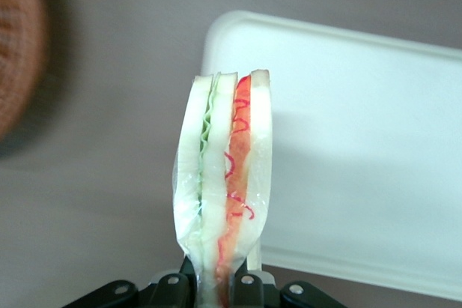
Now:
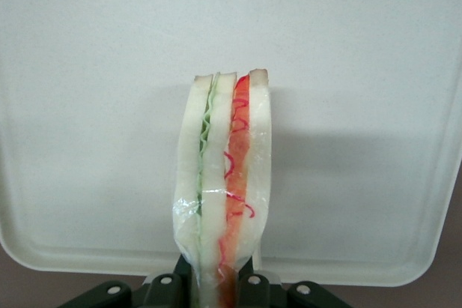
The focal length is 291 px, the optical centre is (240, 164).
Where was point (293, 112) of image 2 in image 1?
[422, 168]
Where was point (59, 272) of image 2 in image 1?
hidden
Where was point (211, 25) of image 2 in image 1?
[379, 101]
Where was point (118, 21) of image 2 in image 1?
[315, 89]
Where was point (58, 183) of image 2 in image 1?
hidden
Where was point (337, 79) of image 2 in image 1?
[460, 149]
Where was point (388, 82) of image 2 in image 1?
out of view
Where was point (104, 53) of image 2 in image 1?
[298, 109]
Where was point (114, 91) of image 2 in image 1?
[297, 135]
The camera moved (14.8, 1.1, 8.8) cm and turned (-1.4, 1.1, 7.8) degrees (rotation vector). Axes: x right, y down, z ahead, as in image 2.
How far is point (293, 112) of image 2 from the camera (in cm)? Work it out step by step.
Same point in image 1: (422, 168)
Lens distortion: small
Corrected for the turn = (422, 168) rotated by (1.4, -1.1, -7.8) degrees = (413, 137)
Shift in x = 413 − 293 = 120 px
Pixels from centre = 413 − 240 = 173 px
Depth = (focal length × move right − pixels from centre × move ahead) / shift = (291 × 14.8 − 173 × 8.8) / 120 = (4306.8 − 1522.4) / 120 = 2784.4 / 120 = 23.2 cm
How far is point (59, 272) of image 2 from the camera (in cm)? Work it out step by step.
Same point in image 1: hidden, so can't triangulate
Estimated depth ≈ 27.3 cm
